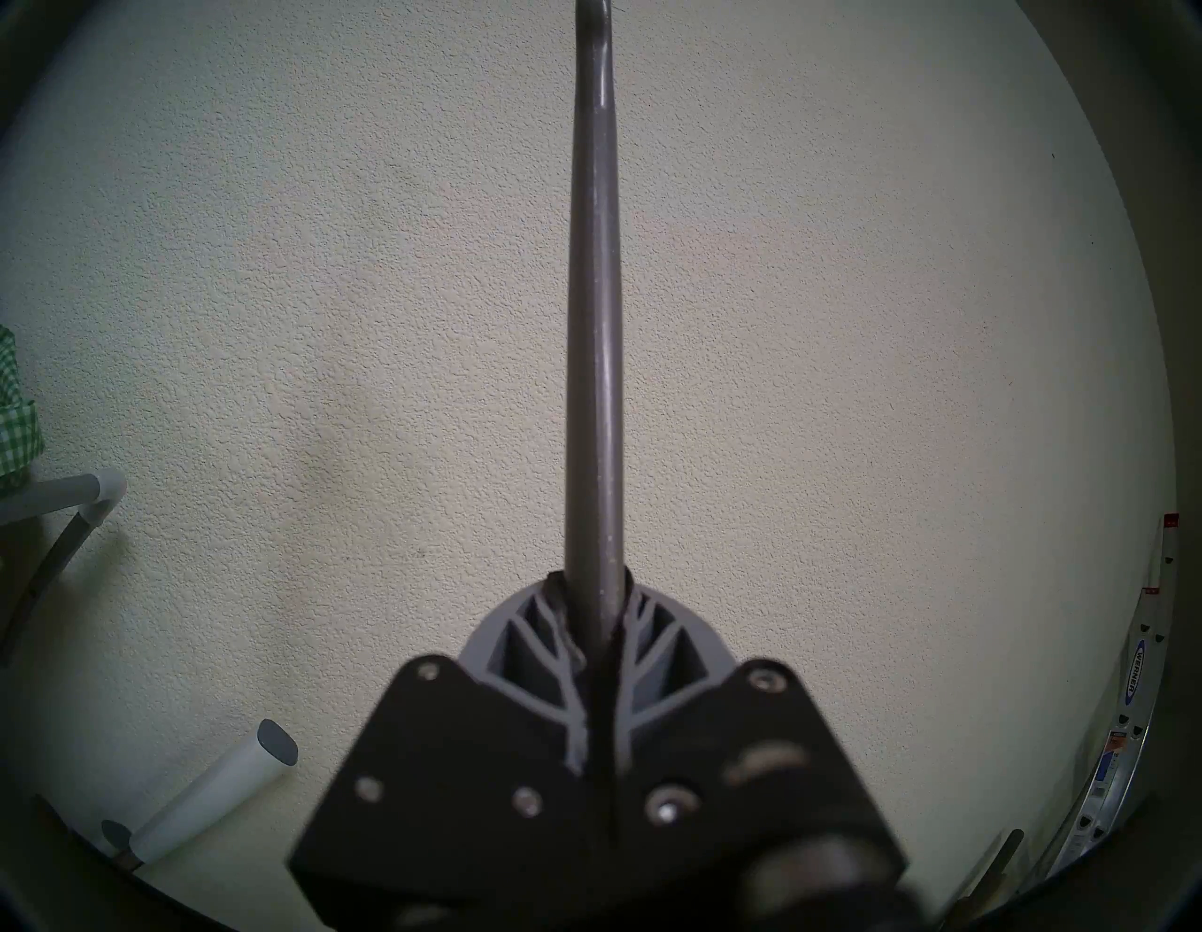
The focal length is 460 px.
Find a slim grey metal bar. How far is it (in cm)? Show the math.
Pixel: (592, 325)
Edges: (567, 327), (622, 327)
Span in pixels = 622 - 567 = 55 px
Real span ≈ 1.4 cm
Distance = focal length * real span / span in pixels = 460 * 1.4 / 55 = 11.7 cm
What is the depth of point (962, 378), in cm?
45.1
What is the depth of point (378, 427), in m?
0.27
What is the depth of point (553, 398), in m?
0.31
